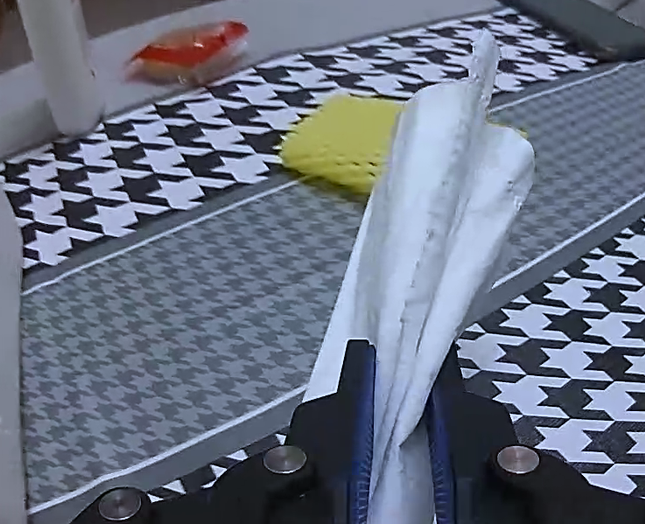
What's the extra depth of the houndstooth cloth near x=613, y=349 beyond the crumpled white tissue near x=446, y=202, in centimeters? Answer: 6.7 centimeters
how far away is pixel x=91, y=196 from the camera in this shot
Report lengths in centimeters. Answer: 26.9 centimeters
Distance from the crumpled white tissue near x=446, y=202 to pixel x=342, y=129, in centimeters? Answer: 15.7 centimeters
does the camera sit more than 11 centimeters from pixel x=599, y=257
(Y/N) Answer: Y
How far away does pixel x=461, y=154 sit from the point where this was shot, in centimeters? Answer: 12.2 centimeters
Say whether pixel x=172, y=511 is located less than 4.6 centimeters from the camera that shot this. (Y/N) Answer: N
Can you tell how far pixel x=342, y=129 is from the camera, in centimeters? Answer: 26.3 centimeters
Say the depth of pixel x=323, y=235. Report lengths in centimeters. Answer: 23.8 centimeters
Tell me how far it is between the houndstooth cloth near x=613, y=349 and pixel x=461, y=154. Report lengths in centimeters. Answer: 11.7 centimeters
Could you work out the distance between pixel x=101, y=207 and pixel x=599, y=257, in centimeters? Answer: 24.2 centimeters
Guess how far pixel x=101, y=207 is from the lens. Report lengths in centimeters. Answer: 26.2 centimeters
